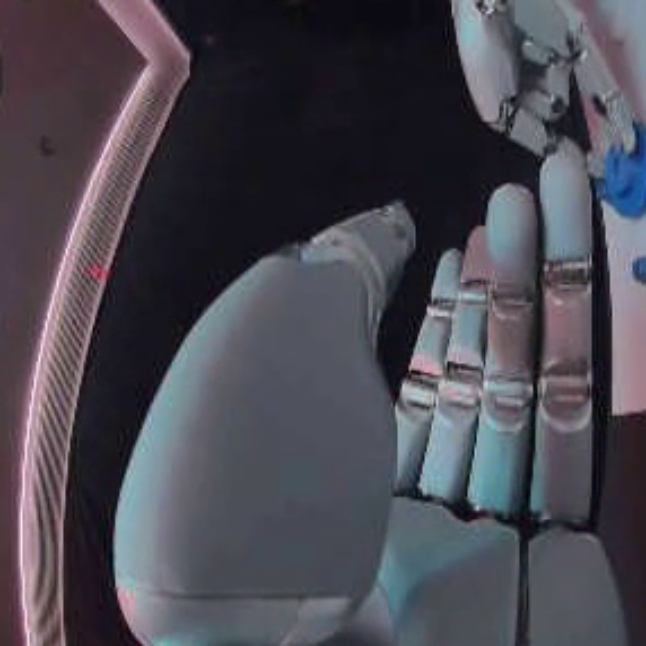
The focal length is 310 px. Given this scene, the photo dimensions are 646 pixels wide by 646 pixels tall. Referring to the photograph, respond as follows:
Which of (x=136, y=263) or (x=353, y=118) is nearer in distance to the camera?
(x=353, y=118)

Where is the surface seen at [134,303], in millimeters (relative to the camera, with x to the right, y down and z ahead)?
(-731, -56, 1051)

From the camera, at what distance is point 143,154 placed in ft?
4.26

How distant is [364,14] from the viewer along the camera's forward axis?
0.97 metres

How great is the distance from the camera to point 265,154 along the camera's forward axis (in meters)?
0.95

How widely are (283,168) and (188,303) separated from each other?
1.497 feet

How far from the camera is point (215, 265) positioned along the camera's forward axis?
915mm

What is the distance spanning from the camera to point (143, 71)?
1.24 m

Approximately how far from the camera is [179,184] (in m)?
1.13

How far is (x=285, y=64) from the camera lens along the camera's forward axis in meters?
1.06

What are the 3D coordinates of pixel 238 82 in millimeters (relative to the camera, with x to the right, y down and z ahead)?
(-399, -854, 1169)

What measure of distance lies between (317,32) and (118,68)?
3.239 ft

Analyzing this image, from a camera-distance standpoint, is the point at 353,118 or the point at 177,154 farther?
the point at 177,154

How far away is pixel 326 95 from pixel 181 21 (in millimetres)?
1137

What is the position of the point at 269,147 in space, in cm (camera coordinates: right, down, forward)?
(-18.7, -47.2, 95.3)

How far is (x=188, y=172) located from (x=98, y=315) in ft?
2.09

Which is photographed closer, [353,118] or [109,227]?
[353,118]

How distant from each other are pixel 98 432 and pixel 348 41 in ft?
5.06

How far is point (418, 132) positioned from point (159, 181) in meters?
1.11

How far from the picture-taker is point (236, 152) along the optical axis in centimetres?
102.5

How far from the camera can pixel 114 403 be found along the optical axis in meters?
0.98
